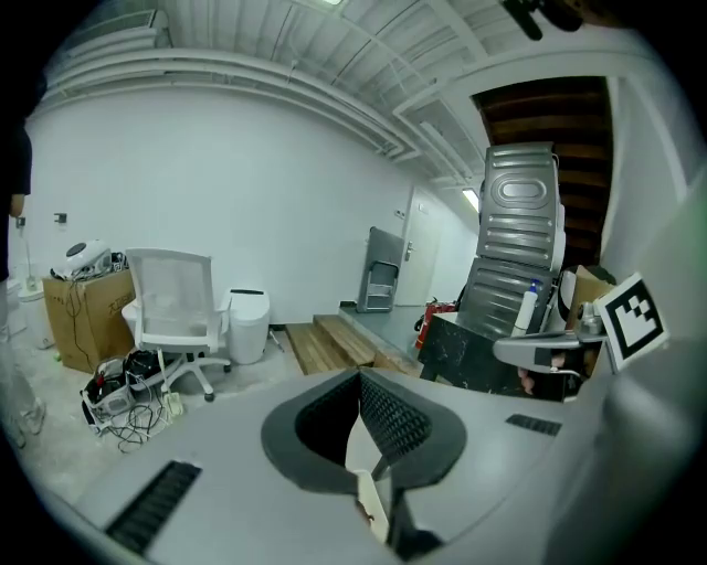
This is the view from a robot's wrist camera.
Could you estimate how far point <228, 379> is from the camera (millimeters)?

about 932 millimeters

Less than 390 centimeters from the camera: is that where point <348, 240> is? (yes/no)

yes

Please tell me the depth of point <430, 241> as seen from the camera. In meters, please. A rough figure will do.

about 2.97 meters

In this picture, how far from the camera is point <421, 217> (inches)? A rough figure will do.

about 107 inches

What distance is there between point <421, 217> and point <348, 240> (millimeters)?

about 1528 millimeters

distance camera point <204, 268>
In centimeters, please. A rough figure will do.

about 60 centimeters

